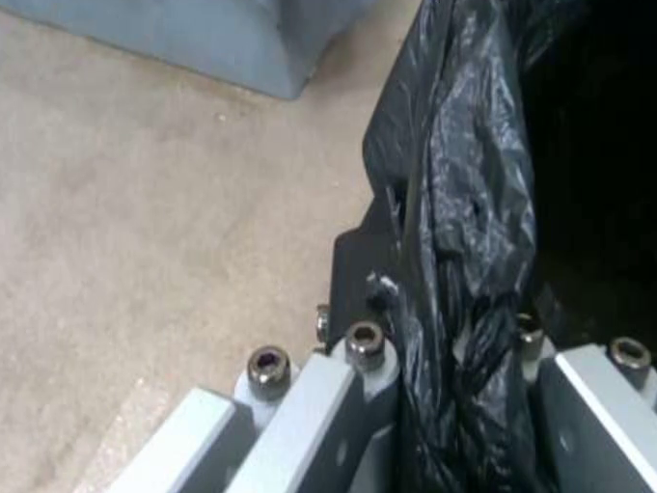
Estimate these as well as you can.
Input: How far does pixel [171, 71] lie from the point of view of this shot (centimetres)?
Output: 78.8 cm
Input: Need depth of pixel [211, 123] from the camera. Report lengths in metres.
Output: 0.719 m
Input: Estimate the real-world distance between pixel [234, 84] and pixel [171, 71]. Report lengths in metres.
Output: 0.122 m
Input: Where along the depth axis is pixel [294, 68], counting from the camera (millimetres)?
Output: 680 mm
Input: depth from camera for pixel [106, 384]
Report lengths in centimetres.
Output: 53.4 cm
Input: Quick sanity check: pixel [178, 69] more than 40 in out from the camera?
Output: no
